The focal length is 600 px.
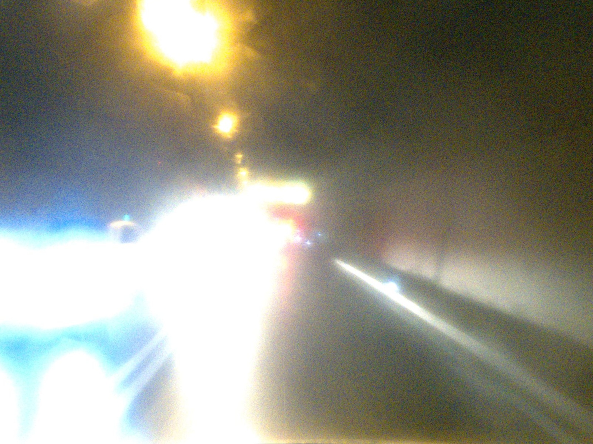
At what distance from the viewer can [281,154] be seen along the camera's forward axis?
76655mm

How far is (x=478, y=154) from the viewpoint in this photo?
11053 mm

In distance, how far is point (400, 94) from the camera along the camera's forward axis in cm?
1537

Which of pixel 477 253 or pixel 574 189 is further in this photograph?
pixel 477 253

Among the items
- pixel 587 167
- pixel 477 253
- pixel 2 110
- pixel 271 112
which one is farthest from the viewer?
pixel 271 112

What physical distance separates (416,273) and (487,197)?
186 inches

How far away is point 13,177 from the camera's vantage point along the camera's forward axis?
49.6 ft

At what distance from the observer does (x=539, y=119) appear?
8626 millimetres

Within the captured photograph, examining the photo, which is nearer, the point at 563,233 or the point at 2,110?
the point at 563,233

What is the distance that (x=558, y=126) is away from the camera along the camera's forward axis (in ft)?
26.3

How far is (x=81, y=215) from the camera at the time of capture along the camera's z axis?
9.74 metres

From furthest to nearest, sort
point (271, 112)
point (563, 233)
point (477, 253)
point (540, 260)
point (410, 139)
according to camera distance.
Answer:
1. point (271, 112)
2. point (410, 139)
3. point (477, 253)
4. point (540, 260)
5. point (563, 233)

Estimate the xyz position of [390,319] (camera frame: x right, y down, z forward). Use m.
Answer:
(1.46, 1.44, 9.27)

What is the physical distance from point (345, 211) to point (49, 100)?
62.4 meters

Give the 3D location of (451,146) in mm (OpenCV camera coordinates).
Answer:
(3396, -1579, 13059)

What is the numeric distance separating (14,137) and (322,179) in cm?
6300

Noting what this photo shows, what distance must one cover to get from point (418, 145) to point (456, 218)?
10.9 feet

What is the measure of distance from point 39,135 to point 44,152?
635mm

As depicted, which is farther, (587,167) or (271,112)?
(271,112)

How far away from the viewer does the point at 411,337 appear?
7943mm

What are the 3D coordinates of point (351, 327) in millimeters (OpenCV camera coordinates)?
(800, 1449, 8607)

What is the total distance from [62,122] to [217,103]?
449 cm

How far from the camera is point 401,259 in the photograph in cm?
1708
